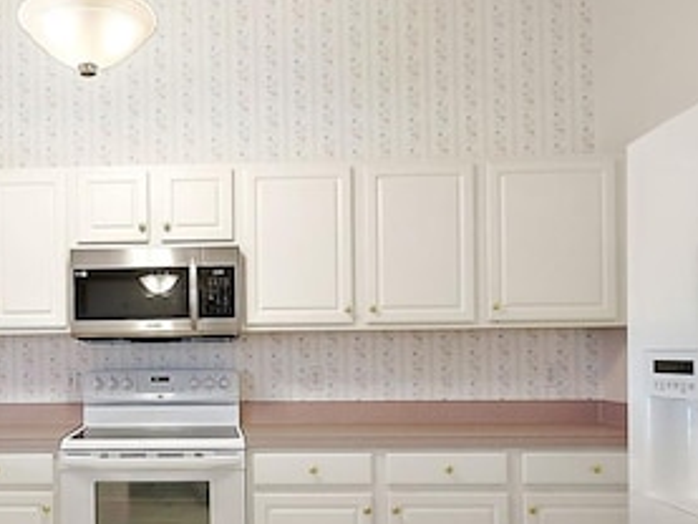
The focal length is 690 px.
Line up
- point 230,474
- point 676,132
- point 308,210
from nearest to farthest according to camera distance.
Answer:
point 676,132 < point 230,474 < point 308,210

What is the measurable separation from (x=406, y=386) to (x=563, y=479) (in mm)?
798

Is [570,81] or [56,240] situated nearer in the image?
[56,240]

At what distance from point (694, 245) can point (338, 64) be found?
2.28 m

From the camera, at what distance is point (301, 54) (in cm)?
354

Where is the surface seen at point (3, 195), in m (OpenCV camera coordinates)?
(-1.54, -0.31, 2.87)

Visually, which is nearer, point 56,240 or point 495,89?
point 56,240

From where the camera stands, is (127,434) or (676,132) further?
(127,434)

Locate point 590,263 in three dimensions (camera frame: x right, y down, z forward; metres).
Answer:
(0.97, 0.03, 3.31)

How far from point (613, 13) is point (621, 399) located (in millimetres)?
1717

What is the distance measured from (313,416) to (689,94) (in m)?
1.94

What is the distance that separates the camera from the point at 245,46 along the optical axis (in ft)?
11.5

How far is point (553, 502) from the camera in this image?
292 centimetres

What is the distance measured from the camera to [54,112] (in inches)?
129

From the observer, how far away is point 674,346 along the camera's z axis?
5.42ft

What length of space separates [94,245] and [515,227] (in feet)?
5.97

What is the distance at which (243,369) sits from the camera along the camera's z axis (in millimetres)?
3278

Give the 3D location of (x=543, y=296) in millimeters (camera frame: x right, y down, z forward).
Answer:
(778, 169, 3275)

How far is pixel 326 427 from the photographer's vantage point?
3.21 meters

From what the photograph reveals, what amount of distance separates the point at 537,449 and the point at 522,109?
1.64 meters

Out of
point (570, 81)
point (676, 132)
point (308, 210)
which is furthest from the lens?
point (570, 81)

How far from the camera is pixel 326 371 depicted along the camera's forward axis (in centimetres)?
337

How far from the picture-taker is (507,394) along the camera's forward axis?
3.52 metres
